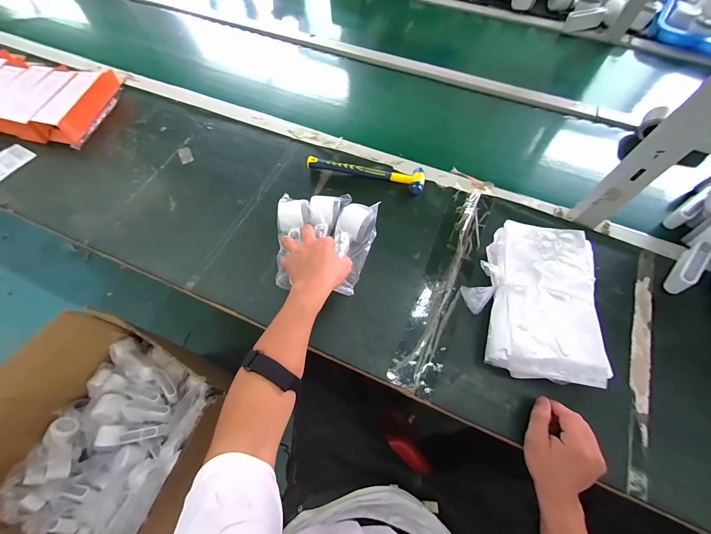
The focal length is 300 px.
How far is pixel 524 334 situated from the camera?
44.2cm

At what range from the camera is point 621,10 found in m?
0.807

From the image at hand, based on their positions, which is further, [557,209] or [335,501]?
[557,209]

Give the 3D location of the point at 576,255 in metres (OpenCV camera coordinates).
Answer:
(0.355, -0.019, 0.489)

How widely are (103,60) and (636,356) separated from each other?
1.355m

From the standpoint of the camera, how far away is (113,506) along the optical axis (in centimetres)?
63.1

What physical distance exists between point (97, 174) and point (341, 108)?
1.830 ft

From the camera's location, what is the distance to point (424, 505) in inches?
20.24

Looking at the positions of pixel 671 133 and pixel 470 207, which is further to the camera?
pixel 470 207

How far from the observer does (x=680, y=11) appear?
0.816 m

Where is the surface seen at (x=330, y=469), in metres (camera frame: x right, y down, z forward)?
(-0.047, 0.378, 0.567)

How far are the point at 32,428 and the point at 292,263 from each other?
0.803 m

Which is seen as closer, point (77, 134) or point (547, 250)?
point (547, 250)

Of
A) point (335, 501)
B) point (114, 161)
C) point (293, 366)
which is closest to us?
point (293, 366)

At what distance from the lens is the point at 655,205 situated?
1.973ft

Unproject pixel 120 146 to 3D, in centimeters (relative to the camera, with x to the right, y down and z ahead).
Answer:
(-53.2, -27.3, 68.8)

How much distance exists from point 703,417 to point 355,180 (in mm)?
679

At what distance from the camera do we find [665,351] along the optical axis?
0.477 metres

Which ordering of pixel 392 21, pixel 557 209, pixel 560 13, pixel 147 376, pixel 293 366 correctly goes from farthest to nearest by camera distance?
pixel 392 21 > pixel 560 13 > pixel 147 376 > pixel 557 209 > pixel 293 366

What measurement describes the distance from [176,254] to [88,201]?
0.231 meters

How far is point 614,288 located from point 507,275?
21.2cm

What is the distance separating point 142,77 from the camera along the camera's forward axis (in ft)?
2.608

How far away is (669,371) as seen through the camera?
1.535 ft
